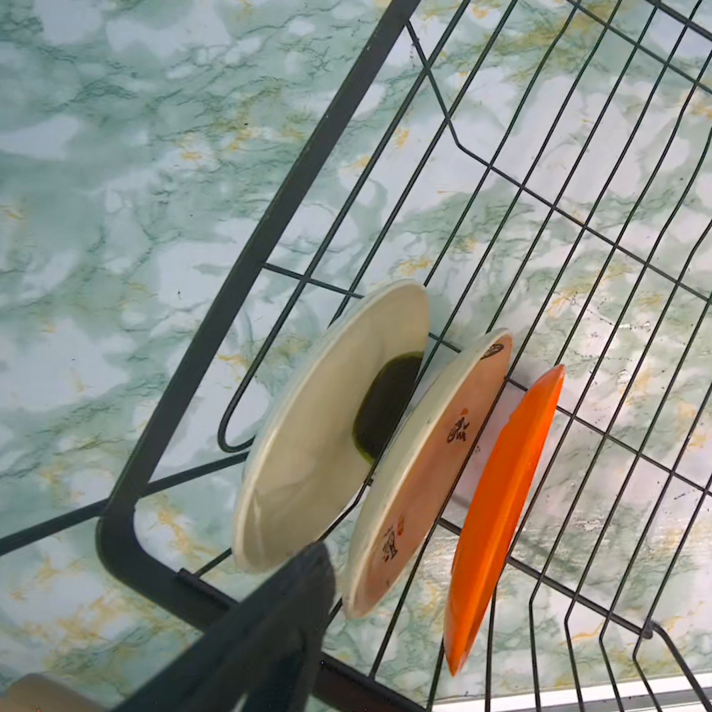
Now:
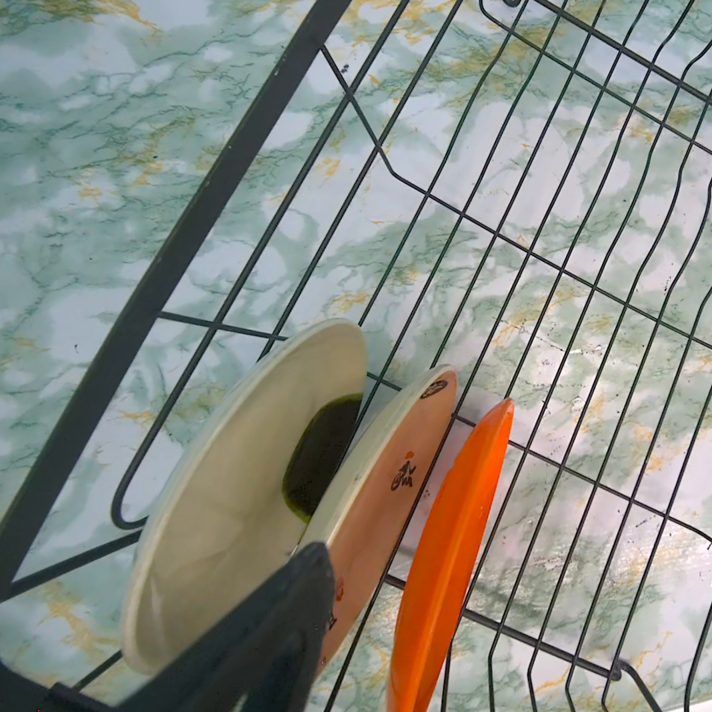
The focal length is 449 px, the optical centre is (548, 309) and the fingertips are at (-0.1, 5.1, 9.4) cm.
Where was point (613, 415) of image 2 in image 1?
[658, 390]
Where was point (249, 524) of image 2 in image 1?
[322, 461]
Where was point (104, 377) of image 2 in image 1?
[215, 325]
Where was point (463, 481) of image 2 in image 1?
[517, 441]
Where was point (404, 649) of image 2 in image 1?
[461, 581]
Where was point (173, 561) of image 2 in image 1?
[268, 483]
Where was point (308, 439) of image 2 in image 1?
[375, 390]
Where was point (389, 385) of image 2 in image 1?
[448, 346]
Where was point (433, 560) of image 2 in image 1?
[489, 509]
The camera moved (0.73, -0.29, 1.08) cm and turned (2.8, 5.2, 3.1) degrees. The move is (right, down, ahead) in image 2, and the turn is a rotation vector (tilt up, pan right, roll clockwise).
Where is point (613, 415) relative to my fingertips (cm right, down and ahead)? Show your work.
Match in image 1: (658, 390)
Lens distortion: small
Without the rotation = (658, 390) rotated by (-2.8, -5.2, -3.1) degrees = (621, 406)
Parallax in y = 406 - 415 = -9 px, too small to triangulate
Depth by eye ≈ 33.1 cm
Right of the camera ≈ 4.8 cm
Down from the camera ≈ 7.3 cm
Offset = (right, down, depth) - fingertips = (4.8, 7.3, 33.1) - (-0.1, 5.1, 9.4) = (4.9, 2.2, 23.7) cm
Is that point where the fingertips would close? no
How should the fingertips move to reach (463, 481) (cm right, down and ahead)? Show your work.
Match in image 1: (517, 441)
Lens distortion: small
Without the rotation = (517, 441) rotated by (-2.8, -5.2, -3.1) degrees = (483, 469)
Parallax in x = 483 - 463 = 20 px
Pixels from centre = 483 - 548 = -65 px
Depth = (focal length * move right - pixels from centre * move ahead) / parallax = (449 * 0.73 - (-65) * 1.08) / 20 = (327.77 - (-70.2)) / 20 = 397.97 / 20 = 19.9 cm
Right of the camera ≈ -3.8 cm
Down from the camera ≈ 7.2 cm
Offset = (right, down, depth) - fingertips = (-3.8, 7.2, 19.9) - (-0.1, 5.1, 9.4) = (-3.7, 2.1, 10.5) cm
Is that point where the fingertips would close? no
